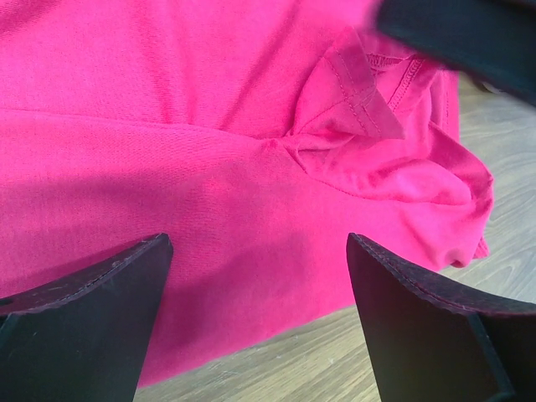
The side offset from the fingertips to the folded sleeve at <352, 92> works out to 2.0 inches to the right.
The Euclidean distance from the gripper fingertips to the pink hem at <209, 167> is 1.7 inches.
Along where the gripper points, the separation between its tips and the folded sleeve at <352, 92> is 3.2 inches.
